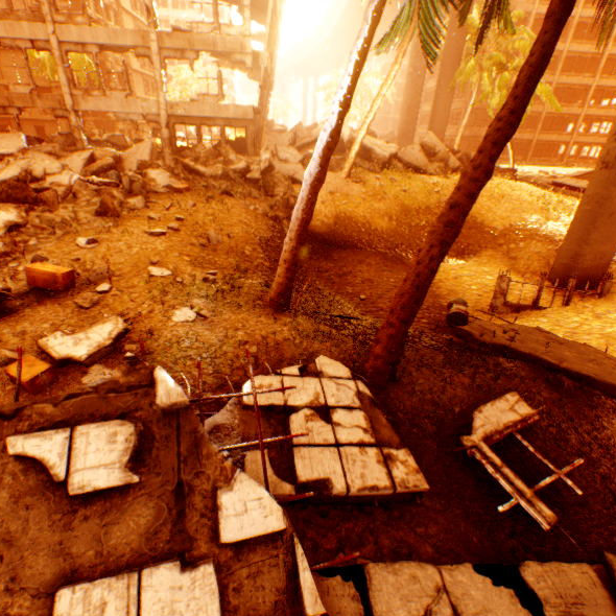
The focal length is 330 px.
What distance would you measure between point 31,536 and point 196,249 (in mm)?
7711

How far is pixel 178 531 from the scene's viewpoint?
2.57 m

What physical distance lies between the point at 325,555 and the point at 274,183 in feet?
49.1

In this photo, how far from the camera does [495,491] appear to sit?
15.2ft

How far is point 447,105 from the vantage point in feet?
102

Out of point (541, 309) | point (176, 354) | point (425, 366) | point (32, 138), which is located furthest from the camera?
point (32, 138)

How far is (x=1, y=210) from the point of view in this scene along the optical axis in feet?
28.5

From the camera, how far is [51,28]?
17.0 meters

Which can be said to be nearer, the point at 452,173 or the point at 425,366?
the point at 425,366

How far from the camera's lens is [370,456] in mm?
3908

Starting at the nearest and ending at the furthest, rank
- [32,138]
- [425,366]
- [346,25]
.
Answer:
1. [425,366]
2. [32,138]
3. [346,25]

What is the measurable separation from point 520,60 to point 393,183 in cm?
1559

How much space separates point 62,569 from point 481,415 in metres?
5.32

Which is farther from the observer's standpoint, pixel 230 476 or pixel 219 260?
pixel 219 260

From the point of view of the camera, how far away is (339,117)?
21.6 ft

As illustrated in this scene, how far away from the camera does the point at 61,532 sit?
2.45 meters

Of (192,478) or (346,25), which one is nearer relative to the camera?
(192,478)

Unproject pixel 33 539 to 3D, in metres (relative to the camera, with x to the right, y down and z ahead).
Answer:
(-2.03, 1.72, 2.40)

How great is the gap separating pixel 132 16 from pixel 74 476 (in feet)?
205

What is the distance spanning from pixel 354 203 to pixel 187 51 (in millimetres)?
12036

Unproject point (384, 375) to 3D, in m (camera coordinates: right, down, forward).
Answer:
(1.26, 1.11, 5.46)

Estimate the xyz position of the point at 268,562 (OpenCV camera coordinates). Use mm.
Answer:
(-305, 1989, 2547)

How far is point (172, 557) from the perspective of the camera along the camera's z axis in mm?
2464
